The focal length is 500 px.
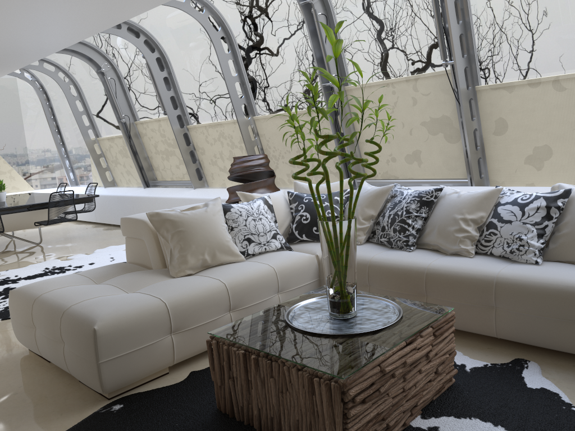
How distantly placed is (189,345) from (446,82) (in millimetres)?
3459

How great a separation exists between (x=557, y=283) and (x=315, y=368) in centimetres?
160

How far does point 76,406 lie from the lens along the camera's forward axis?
2.74 meters

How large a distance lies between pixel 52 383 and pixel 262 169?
337 centimetres

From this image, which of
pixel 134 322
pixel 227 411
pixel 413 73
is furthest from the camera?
pixel 413 73

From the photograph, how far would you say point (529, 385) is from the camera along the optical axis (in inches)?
101

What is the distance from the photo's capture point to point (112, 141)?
963 cm

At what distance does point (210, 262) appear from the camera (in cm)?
363

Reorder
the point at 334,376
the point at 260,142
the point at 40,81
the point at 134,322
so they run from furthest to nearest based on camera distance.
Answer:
1. the point at 40,81
2. the point at 260,142
3. the point at 134,322
4. the point at 334,376

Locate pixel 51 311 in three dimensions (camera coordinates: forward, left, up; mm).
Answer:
(3058, 1446, -591)

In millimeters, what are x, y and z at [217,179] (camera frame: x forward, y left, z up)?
(7947, 1125, 578)

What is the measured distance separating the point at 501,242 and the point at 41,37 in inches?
234

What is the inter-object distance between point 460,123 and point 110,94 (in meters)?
6.15

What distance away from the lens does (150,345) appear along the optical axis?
287 centimetres

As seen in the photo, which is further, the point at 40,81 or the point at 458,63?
the point at 40,81

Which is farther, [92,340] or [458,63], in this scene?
[458,63]

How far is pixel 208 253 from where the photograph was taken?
361 centimetres

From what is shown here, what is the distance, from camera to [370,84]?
211 inches

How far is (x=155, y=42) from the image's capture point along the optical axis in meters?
7.37

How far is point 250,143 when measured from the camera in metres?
6.81

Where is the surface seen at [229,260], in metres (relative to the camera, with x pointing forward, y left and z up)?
(3.70, 0.43, -0.34)

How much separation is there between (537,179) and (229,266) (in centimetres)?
303

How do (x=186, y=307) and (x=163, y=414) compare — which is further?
(x=186, y=307)
